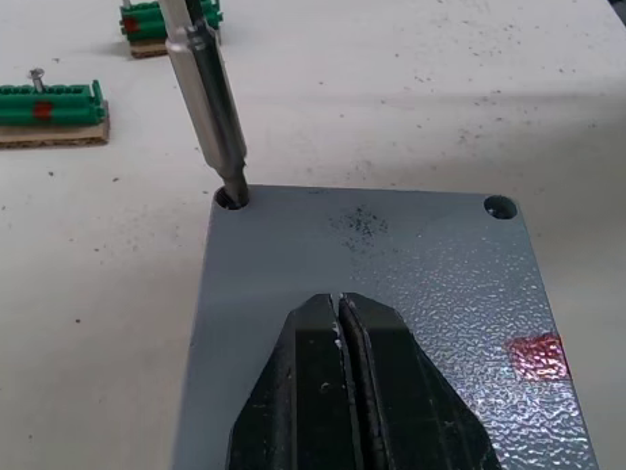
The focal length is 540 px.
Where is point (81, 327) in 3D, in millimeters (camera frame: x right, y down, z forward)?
(-69, 27, 155)

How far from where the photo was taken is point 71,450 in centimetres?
13.1

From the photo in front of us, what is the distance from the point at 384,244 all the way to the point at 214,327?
0.130 ft

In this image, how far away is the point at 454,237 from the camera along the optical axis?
0.382 ft

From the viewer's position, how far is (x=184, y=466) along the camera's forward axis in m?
0.082

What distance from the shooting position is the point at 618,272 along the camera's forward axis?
0.185m

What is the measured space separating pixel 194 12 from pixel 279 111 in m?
0.148

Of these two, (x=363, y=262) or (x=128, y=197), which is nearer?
(x=363, y=262)

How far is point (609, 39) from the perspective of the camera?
0.954 ft

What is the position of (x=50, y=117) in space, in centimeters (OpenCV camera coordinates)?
(-10.3, -4.7, 20.7)

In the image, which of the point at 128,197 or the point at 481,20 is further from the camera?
the point at 481,20

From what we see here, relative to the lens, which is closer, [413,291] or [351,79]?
[413,291]

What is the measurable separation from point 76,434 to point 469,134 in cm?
18.4

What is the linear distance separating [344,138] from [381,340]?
148mm

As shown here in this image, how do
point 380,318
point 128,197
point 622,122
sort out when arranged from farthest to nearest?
point 622,122
point 128,197
point 380,318

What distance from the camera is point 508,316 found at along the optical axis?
0.106 meters

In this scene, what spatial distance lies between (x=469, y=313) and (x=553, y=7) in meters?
0.268

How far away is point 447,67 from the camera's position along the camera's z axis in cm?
26.1

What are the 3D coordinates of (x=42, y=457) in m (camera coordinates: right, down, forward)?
(-0.069, 0.057, 0.130)

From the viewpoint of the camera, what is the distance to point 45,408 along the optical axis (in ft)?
0.453

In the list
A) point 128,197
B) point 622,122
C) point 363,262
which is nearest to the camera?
point 363,262

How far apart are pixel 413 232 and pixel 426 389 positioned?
50 millimetres

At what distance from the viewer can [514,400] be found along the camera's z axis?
0.310ft
